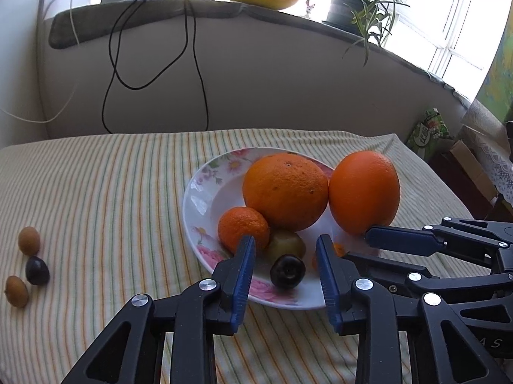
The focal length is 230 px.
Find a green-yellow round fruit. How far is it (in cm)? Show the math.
Position in the image: (285, 244)
Endpoints: (267, 246), (304, 243)
Apparent span = √((304 − 267)² + (246 − 243)²) = 37 px
Physical span ≈ 2.9 cm
Depth = focal length × physical span ÷ apparent span = 230 × 2.9 ÷ 37 = 18.0 cm
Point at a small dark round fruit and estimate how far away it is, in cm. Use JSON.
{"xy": [288, 270], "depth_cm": 13.9}
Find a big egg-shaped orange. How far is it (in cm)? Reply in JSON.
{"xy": [364, 192], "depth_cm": 16.8}
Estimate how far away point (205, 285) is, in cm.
7.8
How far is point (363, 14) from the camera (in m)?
0.389
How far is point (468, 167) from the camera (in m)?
0.624
